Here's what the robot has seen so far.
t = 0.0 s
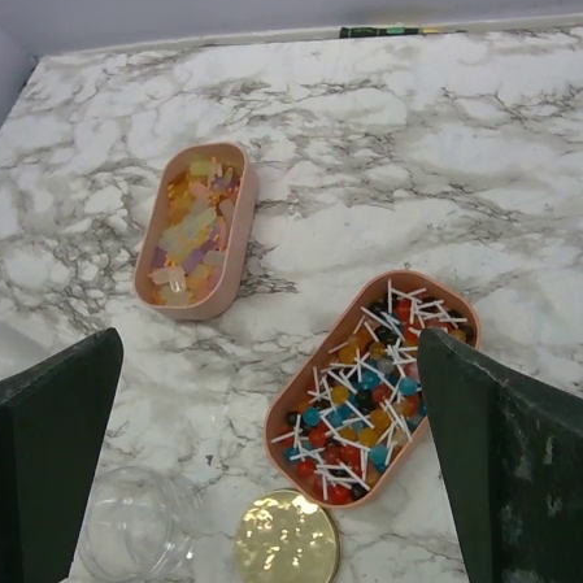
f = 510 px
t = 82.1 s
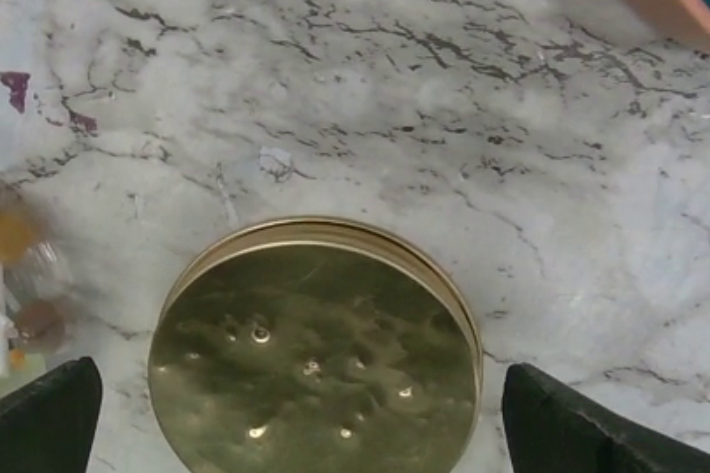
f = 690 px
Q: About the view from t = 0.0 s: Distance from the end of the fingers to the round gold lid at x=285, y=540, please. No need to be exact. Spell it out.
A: twelve inches
